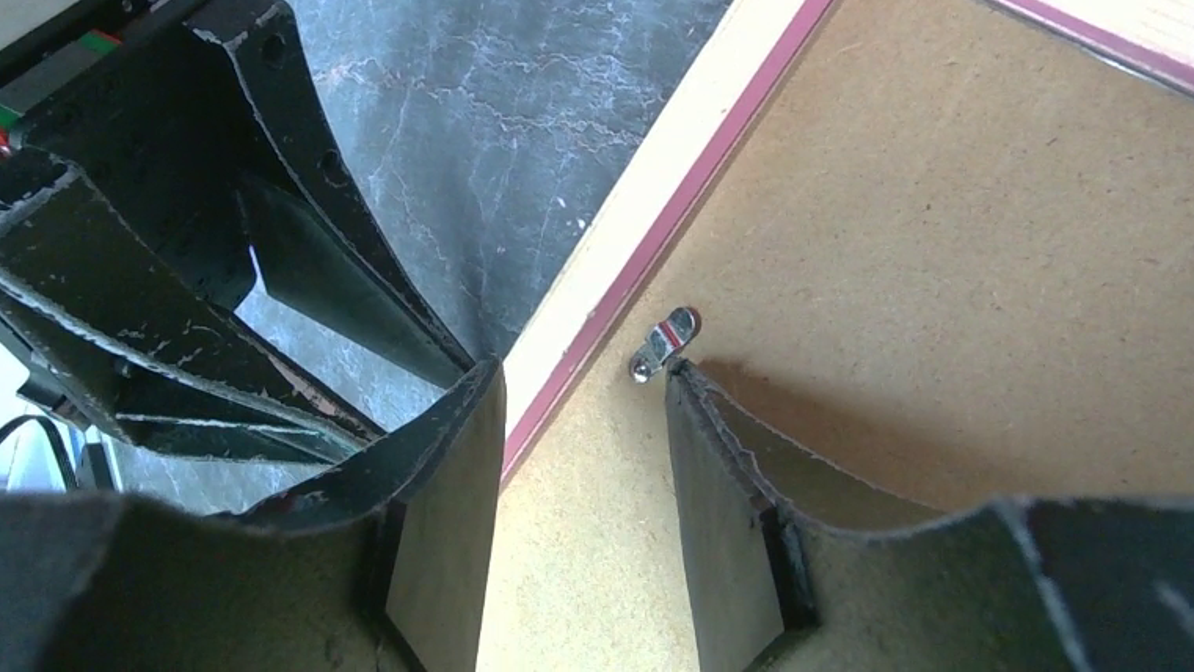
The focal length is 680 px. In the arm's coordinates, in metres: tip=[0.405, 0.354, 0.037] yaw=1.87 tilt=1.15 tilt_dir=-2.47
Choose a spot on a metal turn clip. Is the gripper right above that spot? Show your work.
Metal turn clip: at (666, 344)
Going straight down, the gripper lands at: (631, 374)
Gap right in the picture ≈ 0.011 m
Gap up in the picture ≈ 0.007 m
Picture right, in the arm's axes = (cos(yaw), sin(yaw)) = (cos(1.87), sin(1.87)) = (-0.295, 0.956)
Picture up, in the arm's axes = (-sin(yaw), cos(yaw)) = (-0.956, -0.295)
Move = gap right * picture right + gap up * picture up = 0.011 * (-0.295, 0.956) + 0.007 * (-0.956, -0.295) = (-0.010, 0.008) m
Target = tip + move = (0.405, 0.354) + (-0.010, 0.008) = (0.395, 0.362) m
Distance to move = sqrt((-0.010)^2 + 0.008^2) = 0.013 m
Lined up (within 0.02 m)? 0.013 < 0.02, so yes
